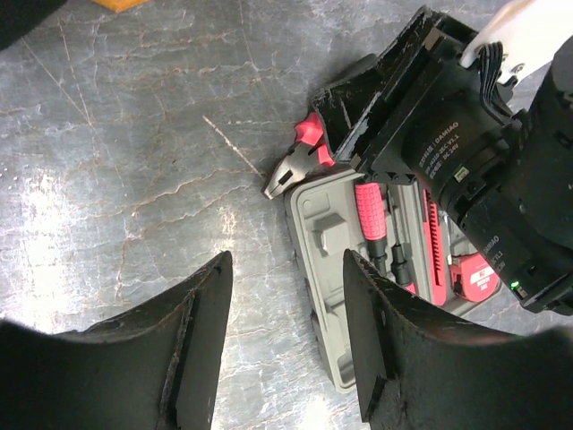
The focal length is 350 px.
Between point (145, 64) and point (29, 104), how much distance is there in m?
0.075

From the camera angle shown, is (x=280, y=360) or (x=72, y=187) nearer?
(x=72, y=187)

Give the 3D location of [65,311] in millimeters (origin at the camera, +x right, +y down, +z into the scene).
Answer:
(-154, 65, 236)

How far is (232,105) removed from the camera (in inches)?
10.63

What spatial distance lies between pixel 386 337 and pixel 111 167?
0.727ft

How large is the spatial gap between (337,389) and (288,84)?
0.282 meters

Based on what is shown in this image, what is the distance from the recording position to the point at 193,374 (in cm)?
8.9

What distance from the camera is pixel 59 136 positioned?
0.729 ft

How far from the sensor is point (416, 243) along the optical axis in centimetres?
34.6

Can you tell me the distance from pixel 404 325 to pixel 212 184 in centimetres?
22.0

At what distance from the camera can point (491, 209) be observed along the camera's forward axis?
162 millimetres

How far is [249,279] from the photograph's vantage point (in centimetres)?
29.4

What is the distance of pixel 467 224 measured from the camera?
0.576ft

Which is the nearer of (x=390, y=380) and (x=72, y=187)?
(x=390, y=380)

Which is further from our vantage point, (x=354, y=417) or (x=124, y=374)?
(x=354, y=417)

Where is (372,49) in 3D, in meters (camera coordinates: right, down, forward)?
(0.075, -0.153, 0.321)

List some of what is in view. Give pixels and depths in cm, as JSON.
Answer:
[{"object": "round tape measure", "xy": [475, 279], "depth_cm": 38.9}, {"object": "case", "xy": [327, 296], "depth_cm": 32.8}]

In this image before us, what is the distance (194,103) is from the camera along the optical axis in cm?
25.7
